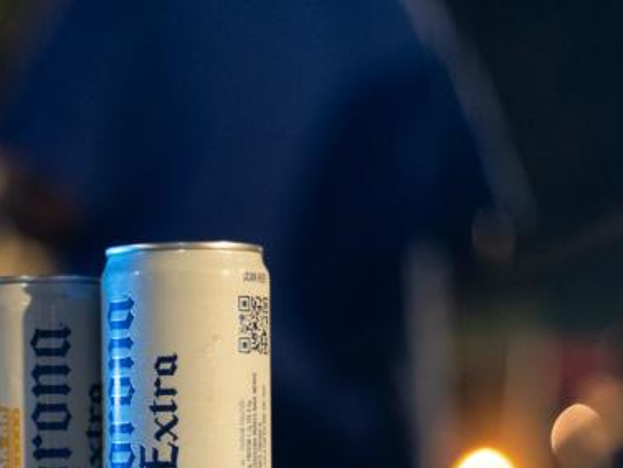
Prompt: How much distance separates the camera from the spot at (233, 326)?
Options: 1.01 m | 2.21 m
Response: 1.01 m

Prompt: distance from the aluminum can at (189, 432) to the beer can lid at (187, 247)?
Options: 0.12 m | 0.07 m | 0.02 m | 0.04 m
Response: 0.07 m

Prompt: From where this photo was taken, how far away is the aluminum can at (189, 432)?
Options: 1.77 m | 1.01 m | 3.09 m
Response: 1.01 m

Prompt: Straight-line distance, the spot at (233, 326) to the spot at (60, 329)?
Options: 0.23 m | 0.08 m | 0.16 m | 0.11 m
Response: 0.08 m

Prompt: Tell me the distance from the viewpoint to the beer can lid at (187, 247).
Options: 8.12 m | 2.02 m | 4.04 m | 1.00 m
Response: 1.00 m

